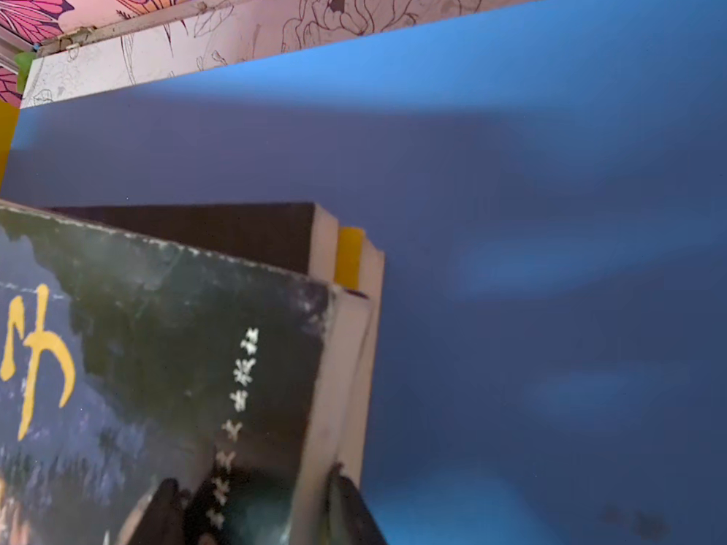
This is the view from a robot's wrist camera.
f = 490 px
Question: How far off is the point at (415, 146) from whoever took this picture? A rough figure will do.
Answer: 0.14 metres, roughly.

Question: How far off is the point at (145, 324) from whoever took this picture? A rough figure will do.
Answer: 0.09 metres, roughly.

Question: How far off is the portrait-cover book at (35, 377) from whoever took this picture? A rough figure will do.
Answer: 0.10 metres, roughly.

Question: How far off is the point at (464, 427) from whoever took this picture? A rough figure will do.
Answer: 0.12 metres, roughly.

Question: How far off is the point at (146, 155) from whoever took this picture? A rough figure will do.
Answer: 0.18 metres, roughly.

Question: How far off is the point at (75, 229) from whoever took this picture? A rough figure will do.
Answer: 0.10 metres, roughly.

